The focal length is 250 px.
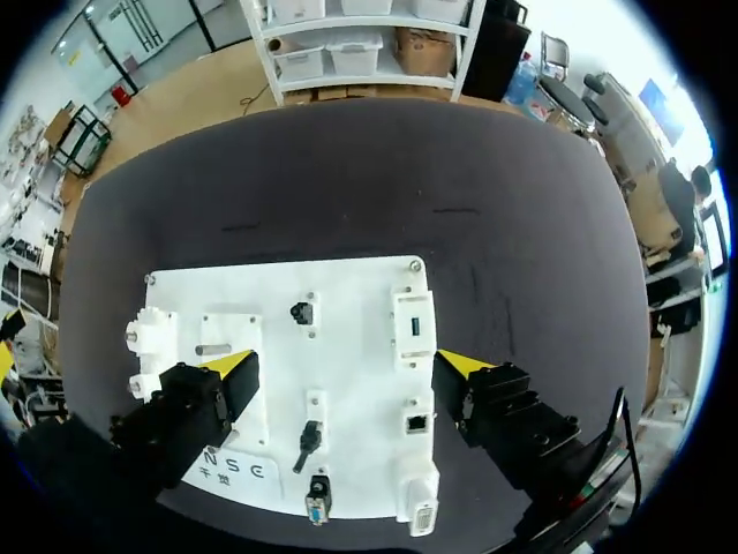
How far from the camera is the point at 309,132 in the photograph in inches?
9.92

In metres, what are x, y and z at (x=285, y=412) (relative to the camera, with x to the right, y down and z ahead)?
(-0.058, 0.118, 0.172)

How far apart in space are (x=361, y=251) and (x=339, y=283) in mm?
36

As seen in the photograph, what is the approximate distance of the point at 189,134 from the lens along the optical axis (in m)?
0.27

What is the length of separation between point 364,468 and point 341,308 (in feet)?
0.47

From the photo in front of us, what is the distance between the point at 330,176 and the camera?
0.23m

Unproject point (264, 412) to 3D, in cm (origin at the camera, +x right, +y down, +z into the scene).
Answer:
(-7.6, 12.0, 16.9)

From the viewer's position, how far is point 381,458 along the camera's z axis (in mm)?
159

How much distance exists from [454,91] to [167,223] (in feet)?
4.91

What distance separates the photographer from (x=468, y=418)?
70 mm

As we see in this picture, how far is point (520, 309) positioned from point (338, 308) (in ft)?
0.56

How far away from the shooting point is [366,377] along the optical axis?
17.7 centimetres

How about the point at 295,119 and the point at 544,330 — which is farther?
the point at 295,119

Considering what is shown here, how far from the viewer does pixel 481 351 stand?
185 mm

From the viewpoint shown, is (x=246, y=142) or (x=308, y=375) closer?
(x=308, y=375)

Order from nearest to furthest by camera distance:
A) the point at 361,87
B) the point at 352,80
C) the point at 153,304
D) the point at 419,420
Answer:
the point at 419,420
the point at 153,304
the point at 352,80
the point at 361,87

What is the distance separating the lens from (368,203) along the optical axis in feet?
0.73

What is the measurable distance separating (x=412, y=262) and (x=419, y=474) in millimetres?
190

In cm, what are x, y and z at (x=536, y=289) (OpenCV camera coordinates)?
(18.1, 1.9, 19.5)

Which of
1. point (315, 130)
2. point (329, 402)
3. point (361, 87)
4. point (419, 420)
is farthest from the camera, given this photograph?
point (361, 87)

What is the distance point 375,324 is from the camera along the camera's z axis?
187mm

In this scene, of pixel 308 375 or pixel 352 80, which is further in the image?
pixel 352 80

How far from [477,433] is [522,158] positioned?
0.32m
